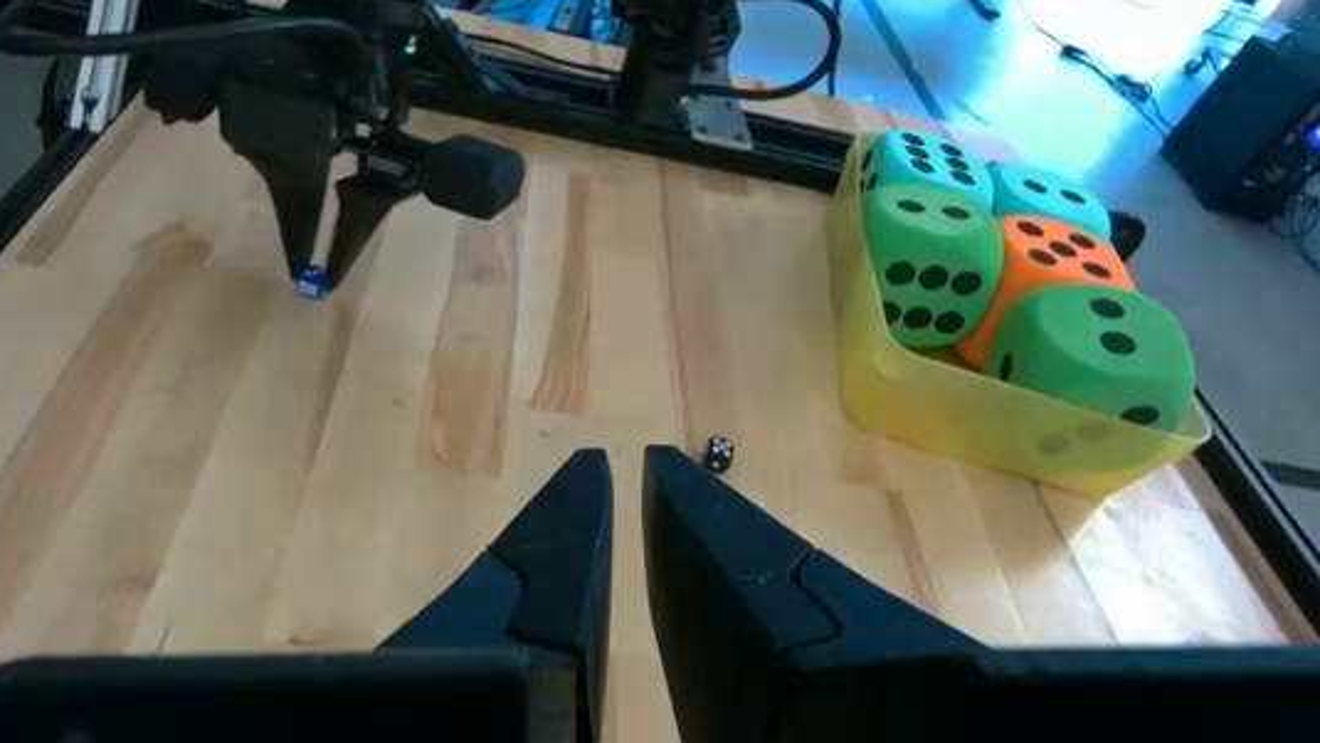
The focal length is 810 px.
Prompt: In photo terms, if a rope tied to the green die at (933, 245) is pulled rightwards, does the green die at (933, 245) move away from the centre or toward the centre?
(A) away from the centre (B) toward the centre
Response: (A) away from the centre

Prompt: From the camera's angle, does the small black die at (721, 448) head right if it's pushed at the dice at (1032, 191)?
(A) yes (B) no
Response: (A) yes

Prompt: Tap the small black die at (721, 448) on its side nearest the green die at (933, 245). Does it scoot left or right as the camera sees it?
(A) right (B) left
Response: (B) left

